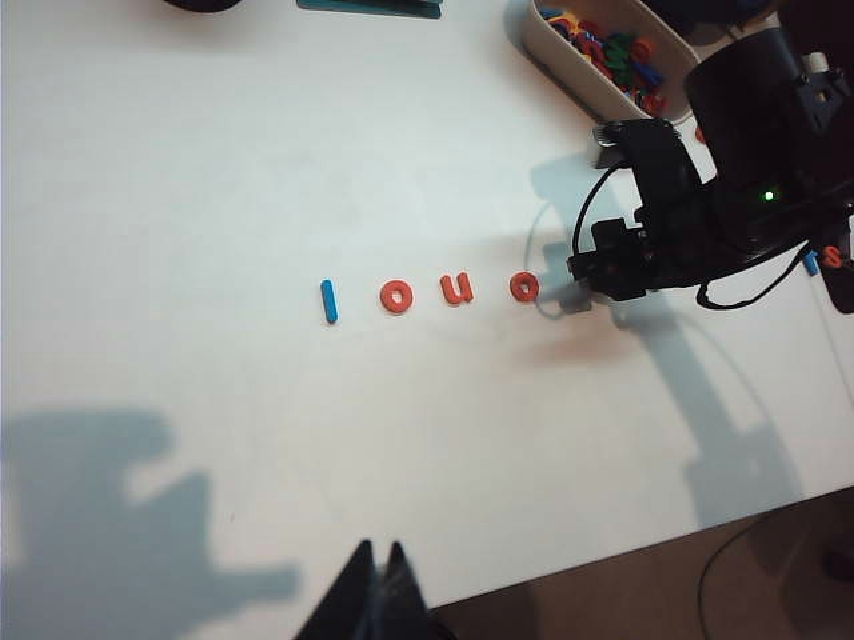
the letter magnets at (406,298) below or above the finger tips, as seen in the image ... above
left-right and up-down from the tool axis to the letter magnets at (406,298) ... 1.9 centimetres left; 12.8 centimetres down
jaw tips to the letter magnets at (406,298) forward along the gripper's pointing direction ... 34.7 centimetres
